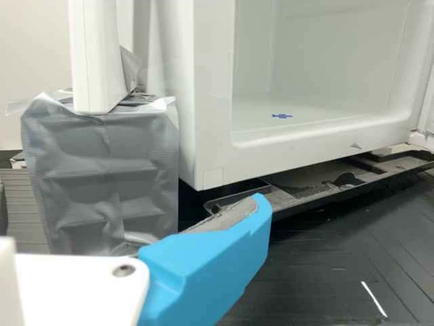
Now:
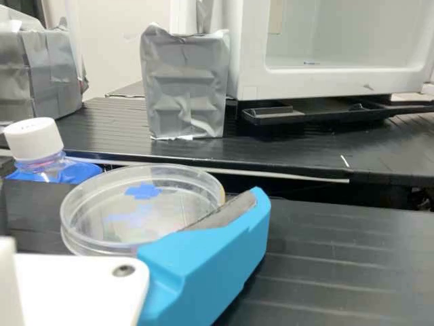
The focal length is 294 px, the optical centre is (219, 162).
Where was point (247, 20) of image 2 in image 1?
[202, 80]
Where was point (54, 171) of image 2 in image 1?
out of view
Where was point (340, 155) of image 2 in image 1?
[359, 277]
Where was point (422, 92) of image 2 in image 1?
[410, 142]
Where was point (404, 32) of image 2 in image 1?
[382, 73]
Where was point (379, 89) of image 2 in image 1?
[368, 147]
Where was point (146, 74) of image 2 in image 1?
[38, 176]
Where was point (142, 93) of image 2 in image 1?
hidden
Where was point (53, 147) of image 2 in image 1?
out of view
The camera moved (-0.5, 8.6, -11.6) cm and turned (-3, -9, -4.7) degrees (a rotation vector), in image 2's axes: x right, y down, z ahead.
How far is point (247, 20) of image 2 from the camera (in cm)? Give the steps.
In image 1: (202, 80)
Lens distortion: small
Corrected for the turn = (202, 80) rotated by (3, 9, 4.7) degrees = (256, 63)
Disparity in y = 63 − 20 = 43 px
Pixels from centre = 63 − 162 = -99 px
Depth = (focal length × move down − pixels from centre × move ahead) ÷ disparity = (294 × 8.6 − (-99) × (-11.6)) ÷ 43 = (2528.4 − 1148.4) ÷ 43 = 1380 ÷ 43 = 32.1 cm
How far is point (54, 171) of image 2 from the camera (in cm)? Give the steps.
In image 1: out of view, so can't triangulate
Estimated depth ≈ 26.2 cm
